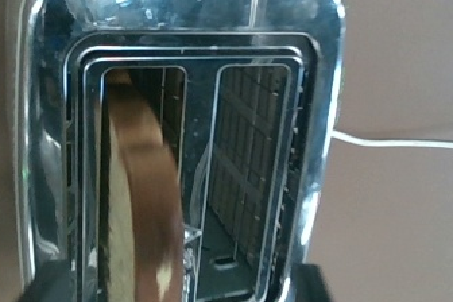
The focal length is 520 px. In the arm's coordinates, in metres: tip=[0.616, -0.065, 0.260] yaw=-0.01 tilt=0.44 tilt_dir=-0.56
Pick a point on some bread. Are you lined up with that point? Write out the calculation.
Bread: pixel (142, 229)
Where the gripper would land: (174, 265)
Offset right in the picture ≈ -0.008 m
Offset up in the picture ≈ 0.011 m
Picture right, in the arm's axes = (cos(yaw), sin(yaw)) = (cos(-0.01), sin(-0.01)) = (1.000, -0.010)
Picture up, in the arm's axes = (-sin(yaw), cos(yaw)) = (0.010, 1.000)
Move = offset right × picture right + offset up × picture up = -0.008 × (1.000, -0.010) + 0.011 × (0.010, 1.000) = (-0.008, 0.011) m
Goal = tip + move = (0.616, -0.065) + (-0.008, 0.011) = (0.608, -0.054) m
Length of the move = √((-0.008)² + 0.011²) = 0.014 m
Lined up (within 0.02 m)? 0.014 < 0.02, so yes
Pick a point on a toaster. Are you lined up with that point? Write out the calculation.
Toaster: pixel (177, 7)
Where the gripper would land: (174, 265)
Offset right in the picture ≈ 0.026 m
Offset up in the picture ≈ 0.073 m
Picture right, in the arm's axes = (cos(yaw), sin(yaw)) = (cos(-0.01), sin(-0.01)) = (1.000, -0.010)
Picture up, in the arm's axes = (-sin(yaw), cos(yaw)) = (0.010, 1.000)
Move = offset right × picture right + offset up × picture up = 0.026 × (1.000, -0.010) + 0.073 × (0.010, 1.000) = (0.027, 0.073) m
Goal = tip + move = (0.616, -0.065) + (0.027, 0.073) = (0.643, 0.008) m
Length of the move = √(0.027² + 0.073²) = 0.078 m
Lined up (within 0.02 m)? 0.078 ≥ 0.02, so no
